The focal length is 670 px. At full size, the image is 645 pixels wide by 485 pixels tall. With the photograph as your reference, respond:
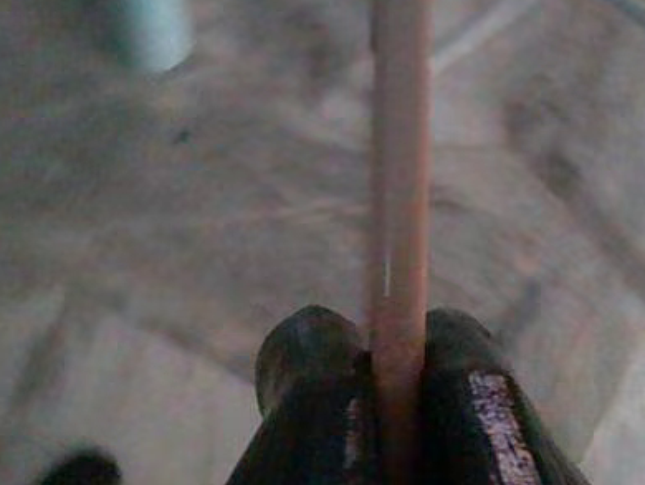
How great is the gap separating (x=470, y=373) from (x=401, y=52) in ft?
0.125

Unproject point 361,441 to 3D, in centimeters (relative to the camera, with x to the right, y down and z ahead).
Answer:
(0.4, 2.0, 6.4)

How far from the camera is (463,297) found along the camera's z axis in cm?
76.4

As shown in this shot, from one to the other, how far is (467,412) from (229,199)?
694mm

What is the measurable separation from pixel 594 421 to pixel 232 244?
46.3 centimetres

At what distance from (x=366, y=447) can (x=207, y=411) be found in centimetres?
64.3

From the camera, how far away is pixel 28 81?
0.807 m

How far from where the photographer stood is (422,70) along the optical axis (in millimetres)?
83

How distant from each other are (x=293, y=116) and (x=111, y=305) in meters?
0.300

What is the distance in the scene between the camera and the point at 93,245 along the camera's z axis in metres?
0.709

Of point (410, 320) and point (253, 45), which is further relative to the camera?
point (253, 45)

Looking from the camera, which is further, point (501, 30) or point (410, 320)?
point (501, 30)

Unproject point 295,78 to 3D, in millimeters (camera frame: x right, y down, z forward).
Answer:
(-32, -193, 813)

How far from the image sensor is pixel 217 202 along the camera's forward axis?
744mm

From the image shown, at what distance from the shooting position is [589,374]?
769 millimetres

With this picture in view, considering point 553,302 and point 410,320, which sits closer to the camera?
point 410,320

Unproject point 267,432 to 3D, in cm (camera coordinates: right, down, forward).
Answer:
(-0.6, 2.0, 6.8)

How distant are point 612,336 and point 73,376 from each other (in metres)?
0.611

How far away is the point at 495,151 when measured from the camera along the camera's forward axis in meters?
0.826

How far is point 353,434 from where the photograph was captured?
6.5 cm

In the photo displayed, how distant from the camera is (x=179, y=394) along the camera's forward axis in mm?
676
